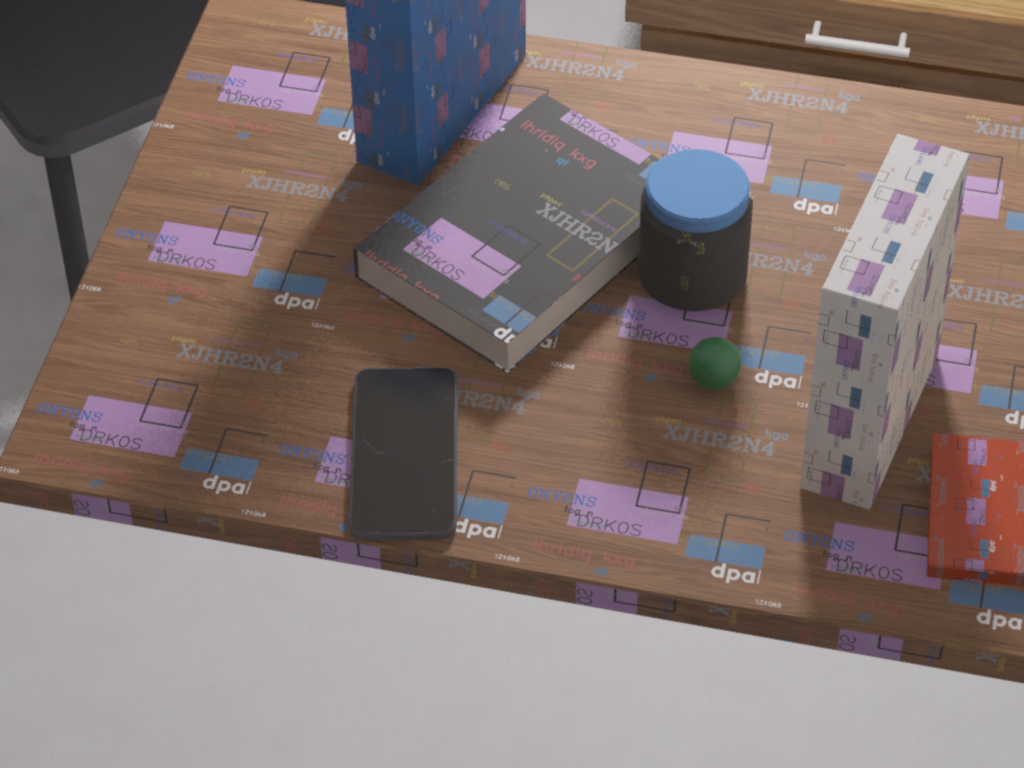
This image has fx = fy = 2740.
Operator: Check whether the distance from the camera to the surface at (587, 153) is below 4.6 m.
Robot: yep
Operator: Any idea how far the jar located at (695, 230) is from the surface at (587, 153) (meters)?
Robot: ~0.17 m
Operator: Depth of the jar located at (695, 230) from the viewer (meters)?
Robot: ~2.03 m
